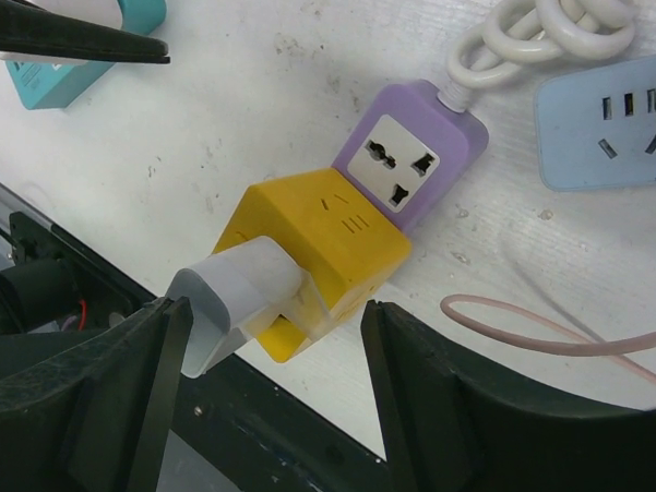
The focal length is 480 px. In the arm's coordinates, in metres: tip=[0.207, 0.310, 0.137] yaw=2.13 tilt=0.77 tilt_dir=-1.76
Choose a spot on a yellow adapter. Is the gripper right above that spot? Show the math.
Yellow adapter: at (305, 210)
Where the gripper would land: (346, 260)
Gap right in the image ≈ -0.022 m
Gap up in the image ≈ 0.015 m
Image right, in the arm's axes = (cos(yaw), sin(yaw)) = (cos(2.13), sin(2.13)) = (-0.531, 0.848)
Image up, in the arm's axes = (-sin(yaw), cos(yaw)) = (-0.848, -0.531)
Move = gap right · image right + gap up · image up = -0.022 · (-0.531, 0.848) + 0.015 · (-0.848, -0.531) = (-0.001, -0.027) m
Goal = tip + move = (0.207, 0.310) + (-0.001, -0.027) = (0.206, 0.283) m
Length of the move = √((-0.001)² + (-0.027)²) = 0.027 m
Lined up (within 0.02 m)? 0.027 ≥ 0.02, so no
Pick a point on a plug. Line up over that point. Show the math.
Plug: at (414, 144)
Where the gripper would land: (346, 260)
Gap right in the image ≈ 0.004 m
Gap up in the image ≈ 0.038 m
Image right, in the arm's axes = (cos(yaw), sin(yaw)) = (cos(2.13), sin(2.13)) = (-0.531, 0.848)
Image up, in the arm's axes = (-sin(yaw), cos(yaw)) = (-0.848, -0.531)
Move = gap right · image right + gap up · image up = 0.004 · (-0.531, 0.848) + 0.038 · (-0.848, -0.531) = (-0.034, -0.017) m
Goal = tip + move = (0.207, 0.310) + (-0.034, -0.017) = (0.173, 0.293) m
Length of the move = √((-0.034)² + (-0.017)²) = 0.038 m
Lined up before moving (within 0.02 m)? 0.038 ≥ 0.02, so no
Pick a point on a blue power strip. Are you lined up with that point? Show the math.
Blue power strip: at (622, 114)
Where the gripper would land: (346, 260)
Gap right in the image ≈ 0.077 m
Gap up in the image ≈ 0.055 m
Image right, in the arm's axes = (cos(yaw), sin(yaw)) = (cos(2.13), sin(2.13)) = (-0.531, 0.848)
Image up, in the arm's axes = (-sin(yaw), cos(yaw)) = (-0.848, -0.531)
Move = gap right · image right + gap up · image up = 0.077 · (-0.531, 0.848) + 0.055 · (-0.848, -0.531) = (-0.088, 0.036) m
Goal = tip + move = (0.207, 0.310) + (-0.088, 0.036) = (0.119, 0.346) m
Length of the move = √((-0.088)² + 0.036²) = 0.095 m
Lined up (within 0.02 m)? 0.095 ≥ 0.02, so no
